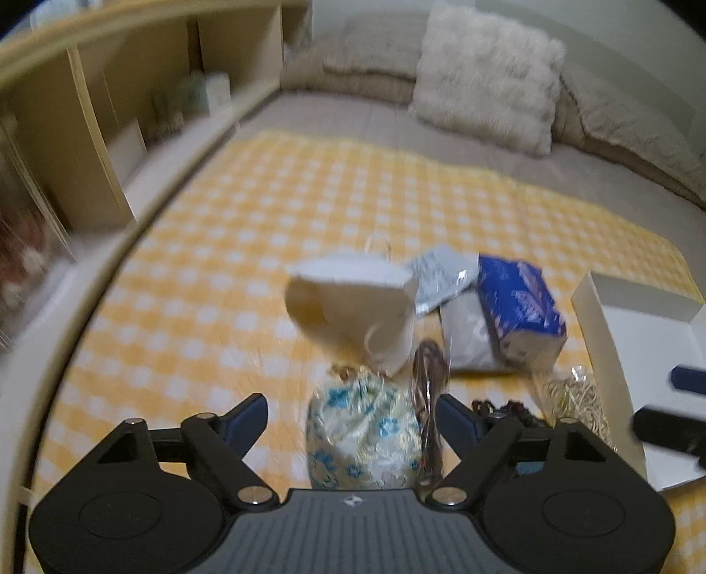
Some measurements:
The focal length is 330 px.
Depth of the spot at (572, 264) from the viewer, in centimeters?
40.5
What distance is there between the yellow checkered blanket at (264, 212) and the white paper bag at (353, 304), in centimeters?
20.7
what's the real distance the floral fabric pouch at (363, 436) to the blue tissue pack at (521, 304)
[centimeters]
18.5
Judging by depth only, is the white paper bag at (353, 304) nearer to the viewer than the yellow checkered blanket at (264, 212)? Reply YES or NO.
YES.
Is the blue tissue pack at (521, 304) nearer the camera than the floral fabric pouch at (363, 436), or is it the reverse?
floral fabric pouch
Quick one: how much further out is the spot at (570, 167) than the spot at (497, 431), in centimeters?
53.4
